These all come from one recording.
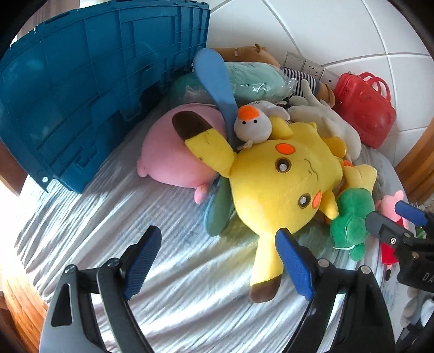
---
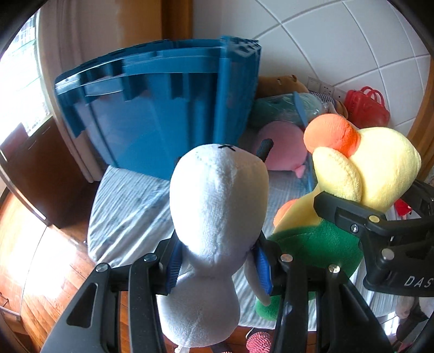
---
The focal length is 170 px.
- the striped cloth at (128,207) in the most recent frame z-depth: 35 cm
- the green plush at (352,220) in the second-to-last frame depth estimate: 19 cm
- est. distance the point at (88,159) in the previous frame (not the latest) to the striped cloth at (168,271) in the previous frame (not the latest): 21 cm
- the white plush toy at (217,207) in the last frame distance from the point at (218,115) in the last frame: 15 cm
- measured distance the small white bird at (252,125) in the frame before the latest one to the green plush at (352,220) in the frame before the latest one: 21 cm
